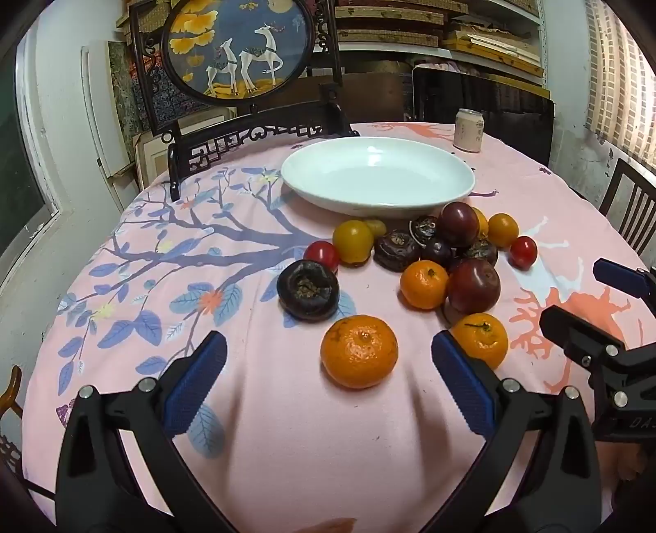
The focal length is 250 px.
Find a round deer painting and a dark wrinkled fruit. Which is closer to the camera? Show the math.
Round deer painting: at (265, 47), depth ≈ 34.8 cm
Dark wrinkled fruit: at (308, 289), depth ≈ 17.7 cm
Comparison: 17.7 < 34.8
Answer: dark wrinkled fruit
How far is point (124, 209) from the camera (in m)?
1.05
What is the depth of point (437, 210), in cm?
22.9
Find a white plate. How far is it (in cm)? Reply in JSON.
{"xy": [361, 176], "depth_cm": 34.1}
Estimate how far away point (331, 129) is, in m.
0.53
